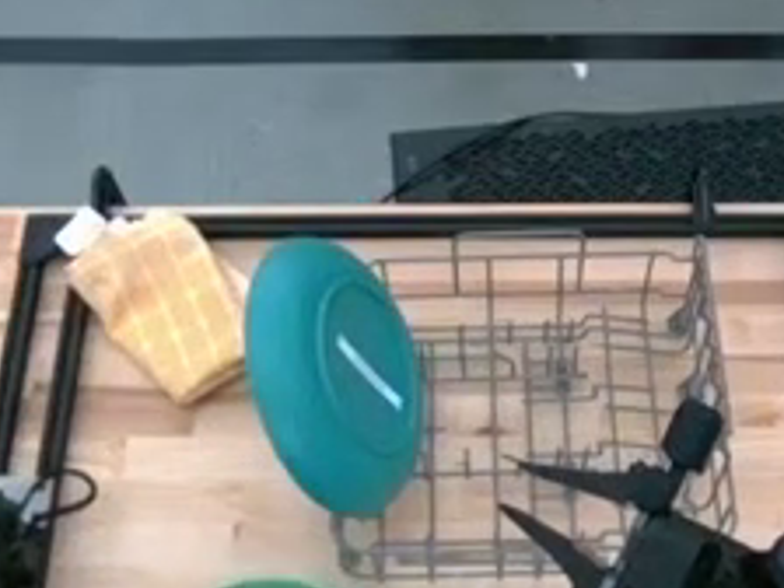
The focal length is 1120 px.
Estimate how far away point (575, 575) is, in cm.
66.4
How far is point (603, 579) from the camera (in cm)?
66.8
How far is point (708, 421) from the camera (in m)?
0.654
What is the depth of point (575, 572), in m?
0.665
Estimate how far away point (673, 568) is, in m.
0.599
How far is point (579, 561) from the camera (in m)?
0.666
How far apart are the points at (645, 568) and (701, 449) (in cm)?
9.0
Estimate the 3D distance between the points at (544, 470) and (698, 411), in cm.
10.0
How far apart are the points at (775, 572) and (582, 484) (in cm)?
12.4
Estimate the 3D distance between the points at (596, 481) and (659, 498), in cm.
4.0
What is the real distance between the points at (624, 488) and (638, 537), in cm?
4.1
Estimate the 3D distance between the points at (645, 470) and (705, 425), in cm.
4.4
